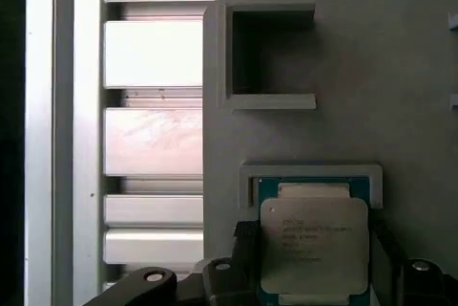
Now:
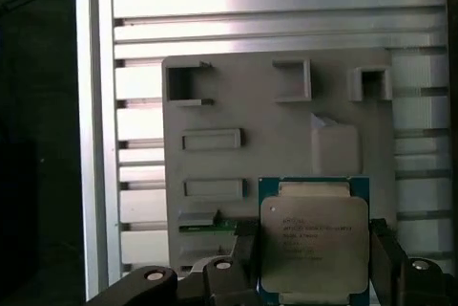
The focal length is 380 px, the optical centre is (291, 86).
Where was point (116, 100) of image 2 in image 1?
[105, 86]
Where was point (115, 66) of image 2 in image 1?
[106, 16]
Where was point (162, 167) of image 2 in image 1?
[197, 236]
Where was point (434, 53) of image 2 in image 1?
out of view
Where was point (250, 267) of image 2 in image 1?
on the gripper
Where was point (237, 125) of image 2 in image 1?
[365, 154]
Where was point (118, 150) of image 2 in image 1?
[105, 195]
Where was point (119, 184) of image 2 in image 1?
[104, 265]
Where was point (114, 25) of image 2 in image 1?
out of view
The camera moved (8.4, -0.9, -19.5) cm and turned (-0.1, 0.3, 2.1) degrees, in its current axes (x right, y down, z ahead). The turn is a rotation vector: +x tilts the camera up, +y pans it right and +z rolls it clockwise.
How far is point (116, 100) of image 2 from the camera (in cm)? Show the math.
Match in image 1: (105, 86)
Lens distortion: small
With the camera's turn undone = (105, 86) rotated by (0.1, -0.3, -2.1) degrees = (103, 92)
Parallax in x = 103 - 116 = -13 px
Pixels from centre = 103 - 291 = -188 px
Depth = (focal length * move right - pixels from centre * move ahead) / parallax = (380 * 8.4 - (-188) * (-19.5)) / (-13) = (3192 - 3666) / (-13) = -474 / (-13) = 36.5 cm
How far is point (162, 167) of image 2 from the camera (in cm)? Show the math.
Match in image 1: (197, 236)
Lens distortion: small
With the camera's turn undone = (197, 236) rotated by (0.1, -0.3, -2.1) degrees = (201, 239)
Parallax in y = 239 - 167 = 72 px
Pixels from centre = 239 - 86 = 153 px
Depth = (focal length * move down - pixels from centre * move ahead) / parallax = (380 * (-0.9) - 153 * (-19.5)) / 72 = (-342 - (-2983.5)) / 72 = 2641.5 / 72 = 36.7 cm
